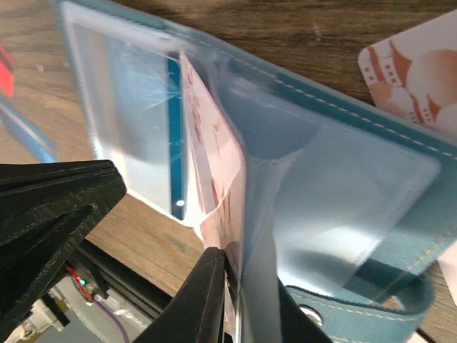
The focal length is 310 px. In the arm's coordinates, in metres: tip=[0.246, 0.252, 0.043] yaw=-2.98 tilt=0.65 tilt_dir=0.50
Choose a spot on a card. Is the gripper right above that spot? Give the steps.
Card: pixel (20, 127)
Where the gripper would land: (268, 221)
Gap right in the picture ≈ -0.243 m
Gap up in the picture ≈ -0.051 m, after correcting for the viewing angle (in raw pixels, the point is above the landing spot)
Picture right, in the arm's axes = (cos(yaw), sin(yaw)) = (cos(-2.98), sin(-2.98)) = (-0.987, -0.161)
Picture up, in the arm's axes = (-sin(yaw), cos(yaw)) = (0.161, -0.987)
Move = gap right * picture right + gap up * picture up = -0.243 * (-0.987, -0.161) + (-0.051) * (0.161, -0.987) = (0.232, 0.089) m
New position = tip + move = (0.246, 0.252) + (0.232, 0.089) = (0.478, 0.341) m
Distance to move = sqrt(0.232^2 + 0.089^2) = 0.248 m
Lined up (within 0.02 m)? 0.248 >= 0.02, so no
